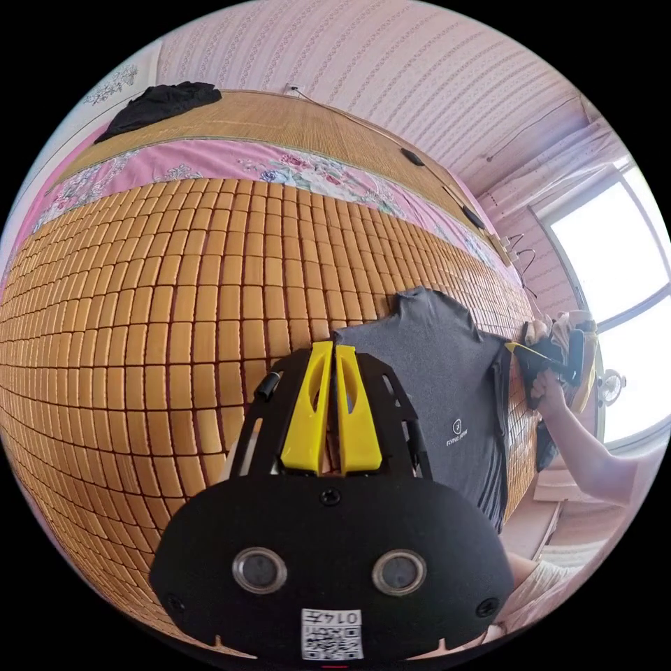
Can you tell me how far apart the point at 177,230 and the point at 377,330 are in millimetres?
293

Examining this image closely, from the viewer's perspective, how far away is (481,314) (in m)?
0.45

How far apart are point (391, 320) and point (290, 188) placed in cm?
28.1

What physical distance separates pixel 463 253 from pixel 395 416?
657 millimetres

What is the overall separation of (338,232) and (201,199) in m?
0.22

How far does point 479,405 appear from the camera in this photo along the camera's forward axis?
335 mm

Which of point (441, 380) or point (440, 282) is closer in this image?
point (441, 380)

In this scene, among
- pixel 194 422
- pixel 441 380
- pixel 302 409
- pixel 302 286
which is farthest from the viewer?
pixel 441 380

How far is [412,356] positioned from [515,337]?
24.86 inches

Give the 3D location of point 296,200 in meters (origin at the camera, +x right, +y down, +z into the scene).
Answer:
(-0.071, -0.233, 0.271)

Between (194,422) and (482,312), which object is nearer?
(194,422)

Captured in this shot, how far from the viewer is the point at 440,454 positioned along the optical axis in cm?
25.8

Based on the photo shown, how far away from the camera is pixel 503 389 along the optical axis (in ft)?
1.28

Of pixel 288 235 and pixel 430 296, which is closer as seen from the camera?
pixel 288 235

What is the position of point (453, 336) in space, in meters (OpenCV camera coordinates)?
(0.220, -0.011, 0.341)

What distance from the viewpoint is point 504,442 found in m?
0.33

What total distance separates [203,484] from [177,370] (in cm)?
11.0

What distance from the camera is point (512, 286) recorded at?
74.8cm

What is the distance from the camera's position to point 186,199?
0.605 ft

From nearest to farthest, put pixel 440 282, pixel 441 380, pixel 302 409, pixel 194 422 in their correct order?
pixel 302 409
pixel 194 422
pixel 441 380
pixel 440 282

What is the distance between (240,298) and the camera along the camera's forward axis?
194mm

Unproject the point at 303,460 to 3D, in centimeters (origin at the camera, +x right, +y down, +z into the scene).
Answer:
(-1.2, 4.0, 6.0)

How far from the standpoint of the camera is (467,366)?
0.34 m
